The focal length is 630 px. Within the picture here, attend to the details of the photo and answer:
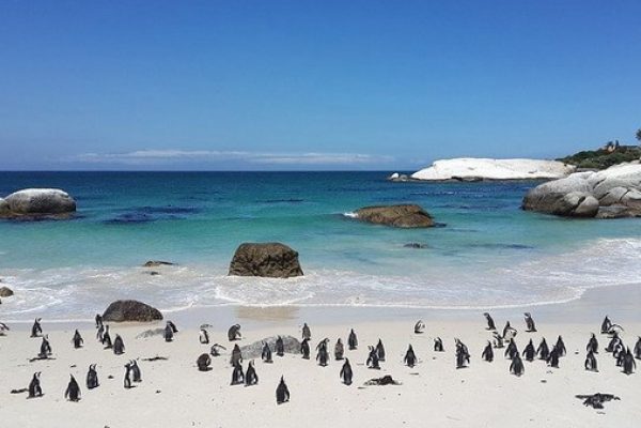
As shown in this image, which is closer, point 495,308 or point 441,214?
point 495,308

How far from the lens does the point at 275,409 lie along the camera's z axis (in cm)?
1001

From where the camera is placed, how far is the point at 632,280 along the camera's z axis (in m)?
21.7

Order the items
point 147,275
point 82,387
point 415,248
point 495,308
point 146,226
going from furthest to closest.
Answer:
point 146,226 > point 415,248 > point 147,275 > point 495,308 > point 82,387

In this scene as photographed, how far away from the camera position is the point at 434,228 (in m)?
38.4

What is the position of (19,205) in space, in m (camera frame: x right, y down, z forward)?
(-21.52, -0.57, 45.34)

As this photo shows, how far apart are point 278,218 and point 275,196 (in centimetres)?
3382

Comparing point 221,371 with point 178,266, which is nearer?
point 221,371

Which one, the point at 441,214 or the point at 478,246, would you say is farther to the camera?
the point at 441,214

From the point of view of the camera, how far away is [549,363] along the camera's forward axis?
12.3 metres

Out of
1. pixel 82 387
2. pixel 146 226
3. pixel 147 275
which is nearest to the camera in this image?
pixel 82 387

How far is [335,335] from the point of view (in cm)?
1471

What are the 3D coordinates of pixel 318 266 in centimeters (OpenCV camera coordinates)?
(-6, 206, 2469)

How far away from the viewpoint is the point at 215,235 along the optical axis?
116 feet

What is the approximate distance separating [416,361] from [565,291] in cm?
957

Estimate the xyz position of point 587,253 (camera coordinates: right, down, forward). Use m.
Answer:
(11.93, 1.75, 28.38)

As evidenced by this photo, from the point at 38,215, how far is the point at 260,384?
39068mm

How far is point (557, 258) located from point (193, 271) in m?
15.2

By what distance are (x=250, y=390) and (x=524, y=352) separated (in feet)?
18.6

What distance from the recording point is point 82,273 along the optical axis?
23250 mm

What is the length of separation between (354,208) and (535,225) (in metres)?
18.9

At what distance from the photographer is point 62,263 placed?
2548 centimetres

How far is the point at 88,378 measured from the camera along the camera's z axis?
1099cm
